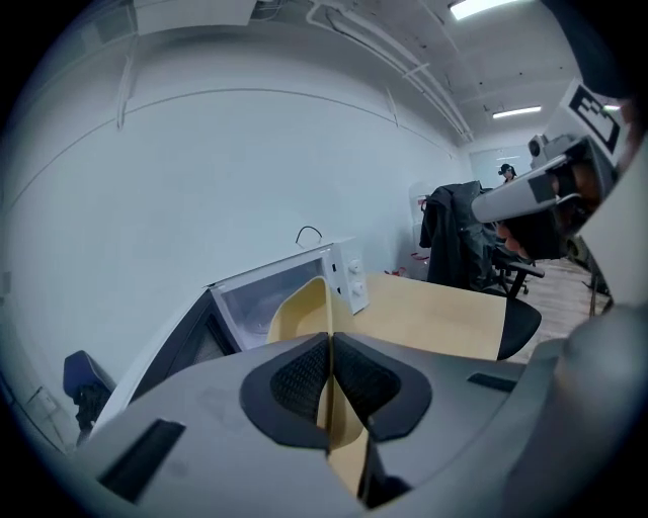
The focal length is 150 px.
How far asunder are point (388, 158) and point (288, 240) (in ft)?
4.44

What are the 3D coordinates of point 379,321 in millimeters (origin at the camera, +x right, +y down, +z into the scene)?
(156, 184, 414)

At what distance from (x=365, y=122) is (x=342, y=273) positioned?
1.59m

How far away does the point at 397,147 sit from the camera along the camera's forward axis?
1437 mm

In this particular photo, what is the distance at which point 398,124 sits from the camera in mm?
1444

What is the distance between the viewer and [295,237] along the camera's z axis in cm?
93.4

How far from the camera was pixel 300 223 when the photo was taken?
0.94m

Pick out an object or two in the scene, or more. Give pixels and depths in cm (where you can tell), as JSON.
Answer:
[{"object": "thin yellow wall", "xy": [304, 314]}, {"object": "microwave", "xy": [294, 283], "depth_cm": 57.6}]

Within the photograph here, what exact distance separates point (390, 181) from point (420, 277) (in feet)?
3.46

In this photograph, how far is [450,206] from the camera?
0.64 m

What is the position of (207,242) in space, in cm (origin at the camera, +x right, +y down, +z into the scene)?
(-61.7, -8.4, 67.8)

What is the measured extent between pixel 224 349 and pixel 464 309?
2.026ft

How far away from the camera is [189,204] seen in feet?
2.00

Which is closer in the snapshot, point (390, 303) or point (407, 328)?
point (407, 328)

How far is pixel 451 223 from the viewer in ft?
2.06

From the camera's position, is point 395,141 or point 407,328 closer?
point 407,328

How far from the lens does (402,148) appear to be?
1491mm

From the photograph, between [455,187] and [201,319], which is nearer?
[201,319]
